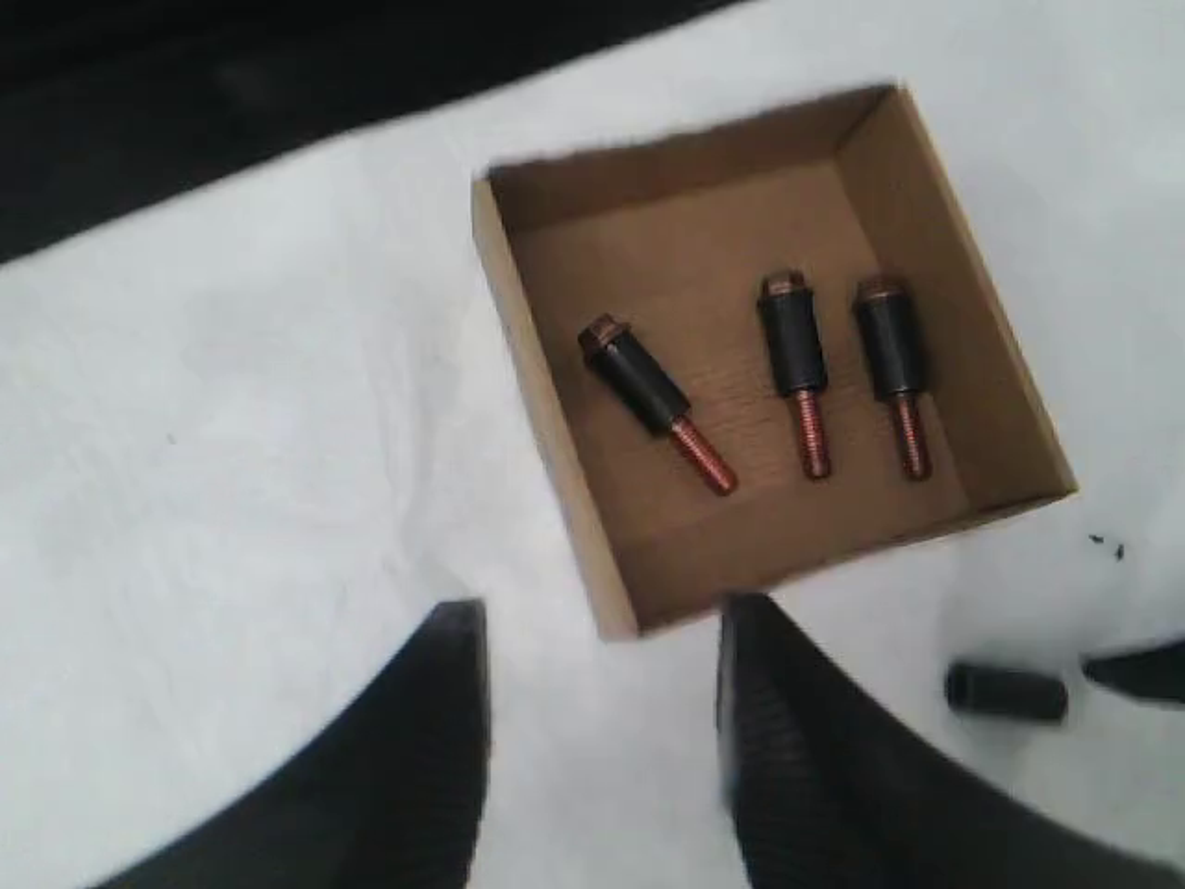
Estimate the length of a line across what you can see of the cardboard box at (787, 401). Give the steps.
True span ≈ 16.0 cm
Endpoints: (701, 133), (838, 559)
Span in the image = √((838 − 701)² + (559 − 133)²) = 447 px
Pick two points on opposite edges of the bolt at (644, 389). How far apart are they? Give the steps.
True span ≈ 7.6 cm
Endpoints: (591, 325), (729, 492)
Span in the image = √((729 − 591)² + (492 − 325)²) = 217 px
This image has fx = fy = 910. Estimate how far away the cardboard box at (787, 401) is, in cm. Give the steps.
Distance = focal length × true span ÷ span in the image = 910 × 16.0 ÷ 447 = 32.6 cm
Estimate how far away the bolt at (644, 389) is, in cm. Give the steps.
Distance = focal length × true span ÷ span in the image = 910 × 7.6 ÷ 217 = 31.9 cm
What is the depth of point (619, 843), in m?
0.291
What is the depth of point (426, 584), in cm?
30.5
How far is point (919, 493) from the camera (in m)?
0.337
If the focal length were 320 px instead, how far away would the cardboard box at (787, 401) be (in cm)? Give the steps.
Distance = focal length × true span ÷ span in the image = 320 × 16.0 ÷ 447 = 11.5 cm
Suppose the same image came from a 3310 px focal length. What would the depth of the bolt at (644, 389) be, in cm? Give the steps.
Distance = focal length × true span ÷ span in the image = 3310 × 7.6 ÷ 217 = 115.9 cm
